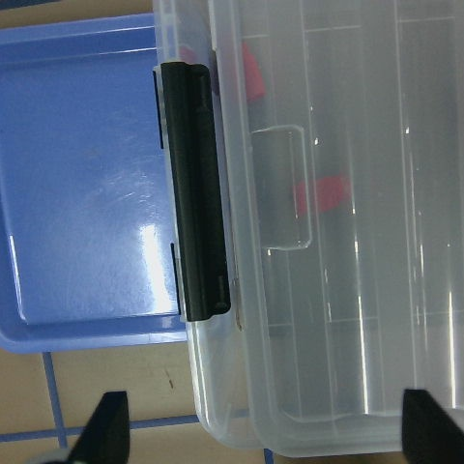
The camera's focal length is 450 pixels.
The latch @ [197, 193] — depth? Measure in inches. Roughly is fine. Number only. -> 12
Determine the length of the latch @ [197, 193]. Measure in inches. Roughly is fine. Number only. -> 7
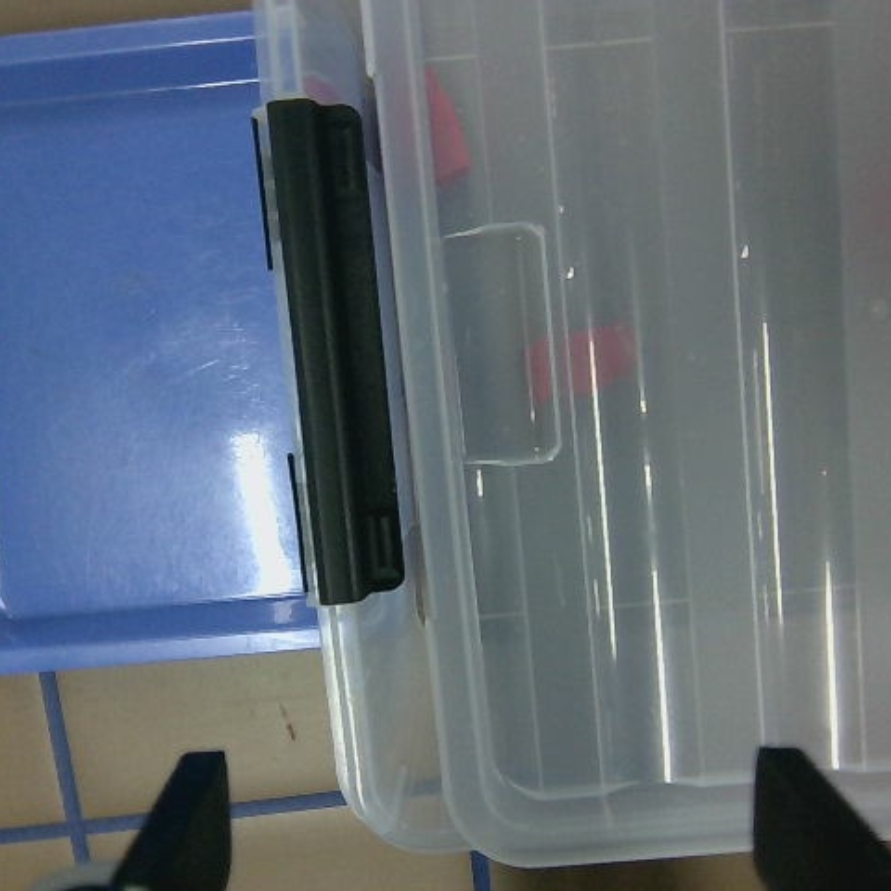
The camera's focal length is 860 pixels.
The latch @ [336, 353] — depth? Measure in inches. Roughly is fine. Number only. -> 12
